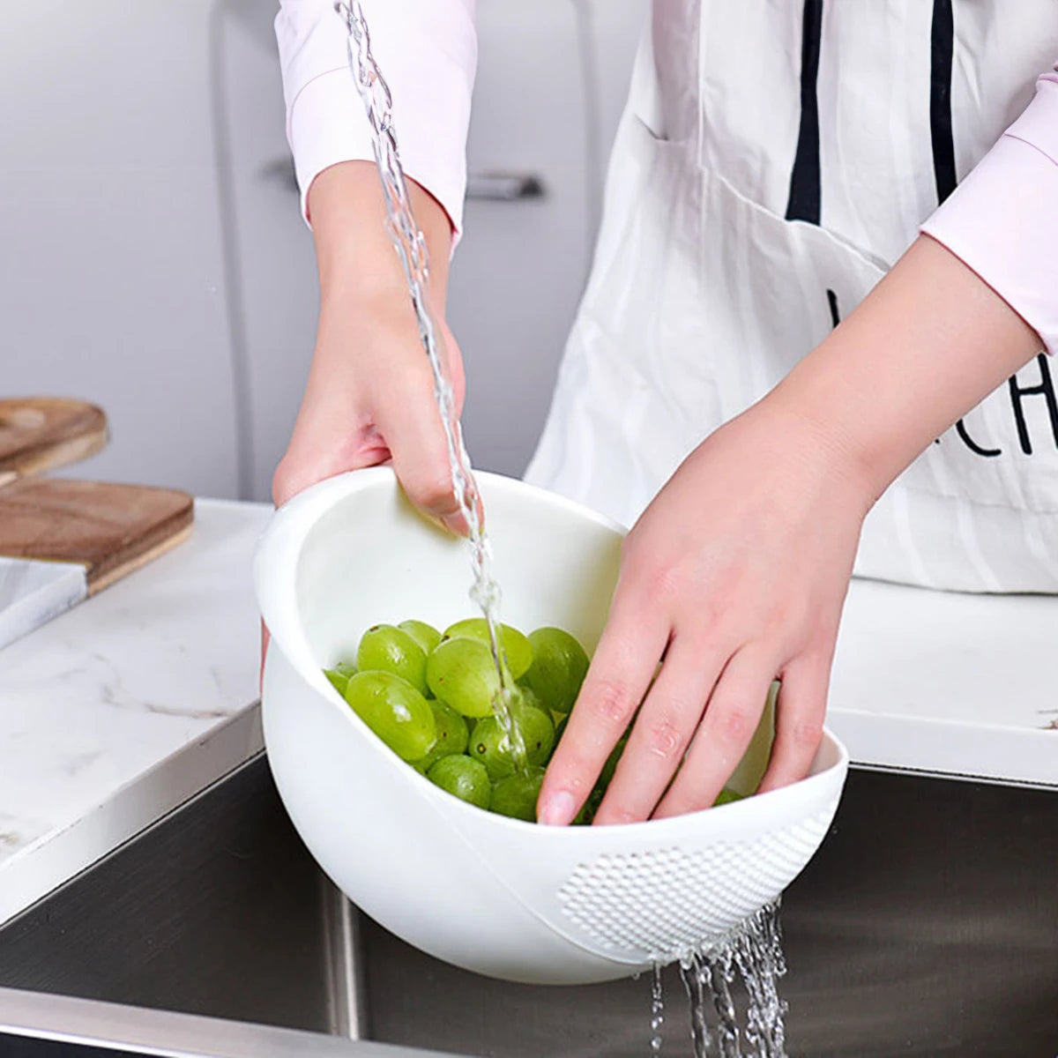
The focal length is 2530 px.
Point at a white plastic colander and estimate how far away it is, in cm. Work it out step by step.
Pixel: (454, 840)
Edges: (268, 531), (682, 950)
Size in pixels = √((682 - 268)² + (950 - 531)²) = 589 px
True size ≈ 21.0 cm
Distance from the camera = focal length · true size / size in pixels = 2530 · 21.0 / 589 = 90.2 cm
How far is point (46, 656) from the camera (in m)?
1.233
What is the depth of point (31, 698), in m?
1.178
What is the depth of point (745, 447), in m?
0.953
